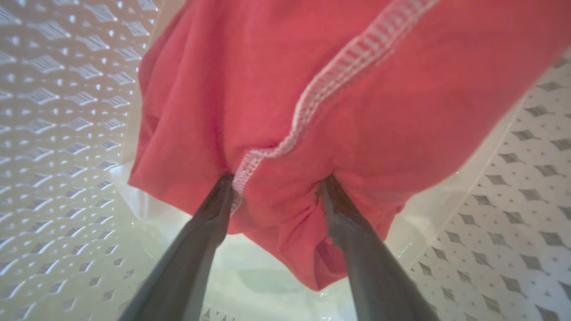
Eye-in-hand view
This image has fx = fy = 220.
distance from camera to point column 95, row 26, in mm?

79 mm

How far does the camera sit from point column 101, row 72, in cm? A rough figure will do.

9 cm

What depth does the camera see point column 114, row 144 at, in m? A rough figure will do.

0.12 m

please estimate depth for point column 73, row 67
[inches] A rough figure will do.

3 in

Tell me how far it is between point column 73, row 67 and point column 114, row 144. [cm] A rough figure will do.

5 cm

